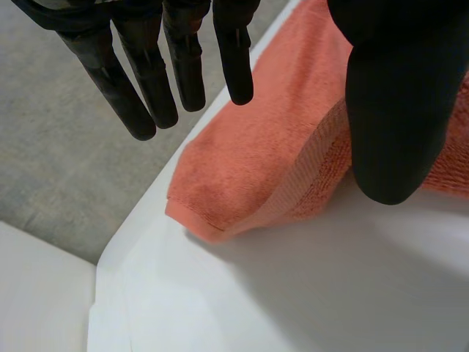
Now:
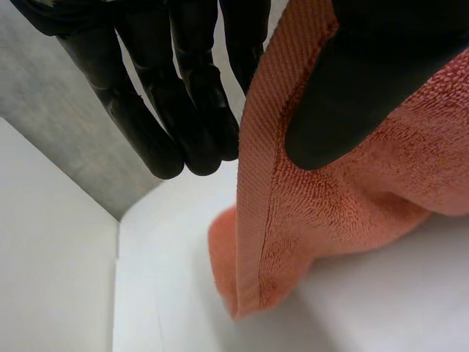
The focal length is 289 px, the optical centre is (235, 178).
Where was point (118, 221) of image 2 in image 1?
[95, 265]
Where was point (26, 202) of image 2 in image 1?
out of view
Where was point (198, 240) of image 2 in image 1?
[171, 247]
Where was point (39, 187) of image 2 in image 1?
out of view
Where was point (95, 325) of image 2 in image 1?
out of view
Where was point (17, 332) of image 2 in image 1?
out of view
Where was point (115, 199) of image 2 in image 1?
[85, 241]
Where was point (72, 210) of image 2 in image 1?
[24, 265]
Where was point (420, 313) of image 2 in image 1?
out of view
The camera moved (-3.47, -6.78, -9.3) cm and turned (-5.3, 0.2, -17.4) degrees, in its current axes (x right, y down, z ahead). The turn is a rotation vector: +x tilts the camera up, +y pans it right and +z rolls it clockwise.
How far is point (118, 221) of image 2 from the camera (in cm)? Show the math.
Match in image 1: (95, 265)
Lens distortion: small
Corrected for the turn = (95, 265) rotated by (5.3, -0.2, 17.4) degrees = (81, 192)
Parallax in x = 81 - 118 = -37 px
Pixels from centre = 81 - 235 = -154 px
Depth = (focal length · move right - pixels from centre · move ahead) / parallax = (289 · (-3.47) - (-154) · (-9.3)) / (-37) = (-1002.83 - 1432.2) / (-37) = -2435.03 / (-37) = 65.8 cm
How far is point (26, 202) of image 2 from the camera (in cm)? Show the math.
Match in image 1: out of view, so can't triangulate
Estimated depth ≈ 42.2 cm
